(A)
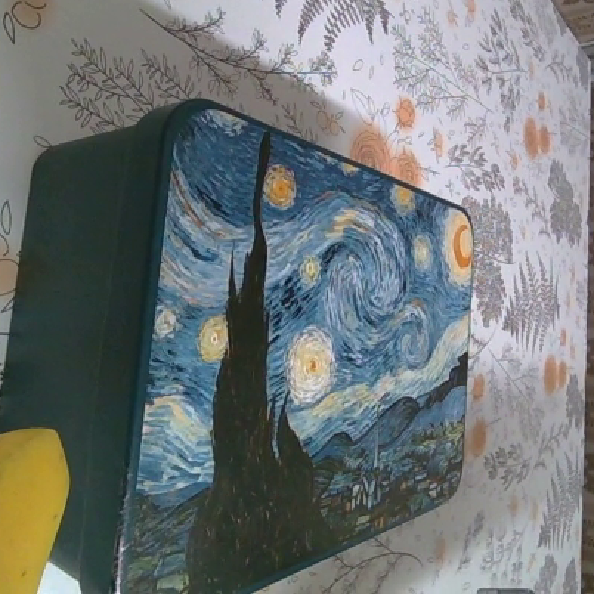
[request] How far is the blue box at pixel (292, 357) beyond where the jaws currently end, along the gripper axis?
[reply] 7 cm
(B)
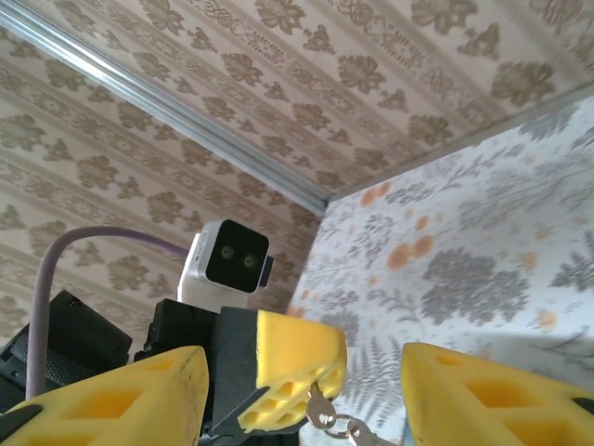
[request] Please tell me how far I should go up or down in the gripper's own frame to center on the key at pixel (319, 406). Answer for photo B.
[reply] 7 cm down
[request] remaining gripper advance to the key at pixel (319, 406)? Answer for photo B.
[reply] 4 cm
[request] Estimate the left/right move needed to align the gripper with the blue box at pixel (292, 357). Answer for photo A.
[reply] 1 cm to the left
